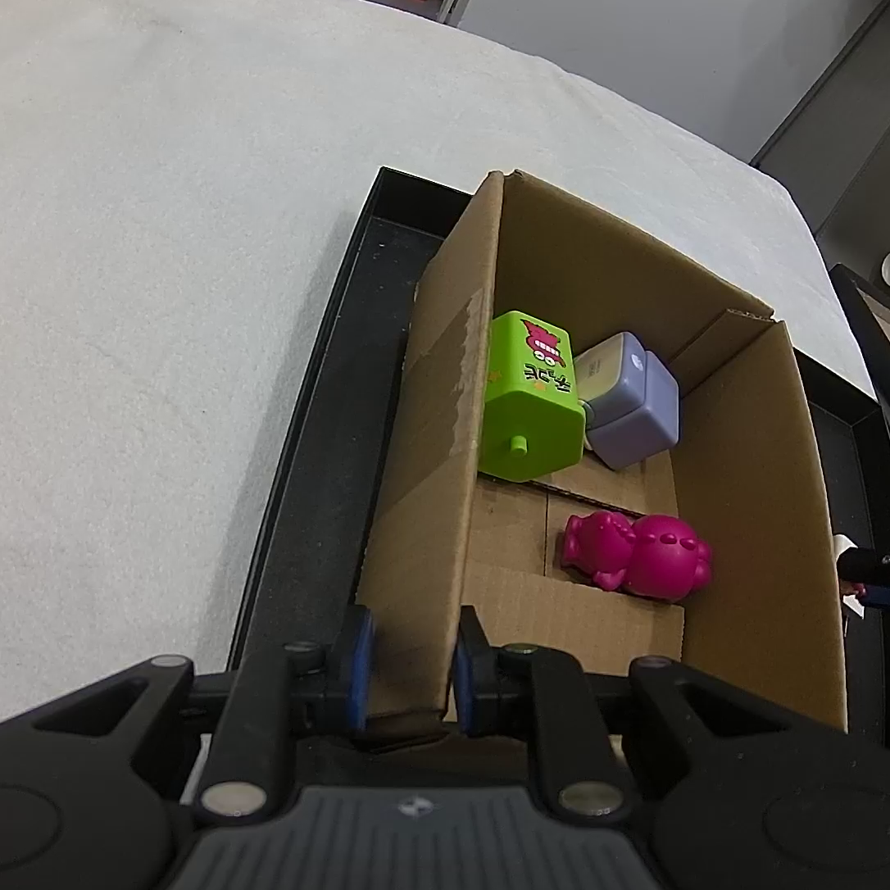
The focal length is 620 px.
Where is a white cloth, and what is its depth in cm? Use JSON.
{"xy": [61, 206], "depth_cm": 24.9}
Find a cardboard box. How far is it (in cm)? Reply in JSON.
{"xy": [453, 540], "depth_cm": 13.3}
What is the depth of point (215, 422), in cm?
22.4
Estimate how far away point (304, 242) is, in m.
0.284
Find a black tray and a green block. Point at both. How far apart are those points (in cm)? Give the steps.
Black tray: at (303, 573), depth ≈ 20.8 cm
Green block: at (531, 436), depth ≈ 21.8 cm
Offset in the image plane ≈ 9.3 cm
Depth offset = 21.8 - 20.8 = 1.0 cm
Distance = √(offset in the image plane² + depth offset²) = √(9.3² + 1.0²) = 9.4 cm
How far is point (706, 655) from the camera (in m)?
0.219
